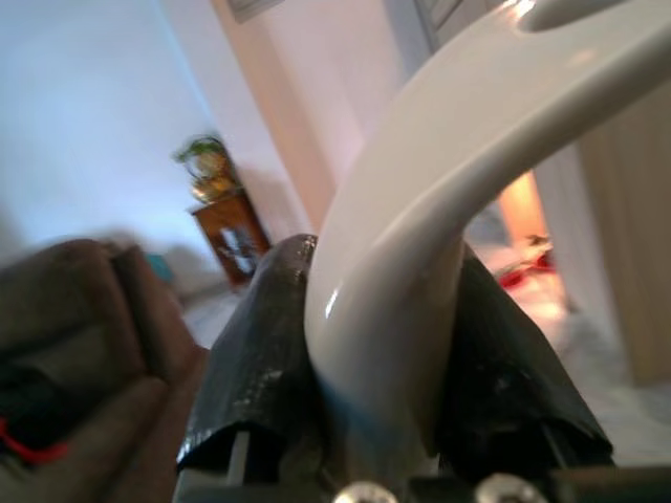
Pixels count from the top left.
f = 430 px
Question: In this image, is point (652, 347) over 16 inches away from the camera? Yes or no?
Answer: yes

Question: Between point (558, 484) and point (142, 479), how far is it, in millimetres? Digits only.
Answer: 969

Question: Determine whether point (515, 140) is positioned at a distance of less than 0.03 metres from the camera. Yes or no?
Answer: no

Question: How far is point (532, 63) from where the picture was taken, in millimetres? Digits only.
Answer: 65

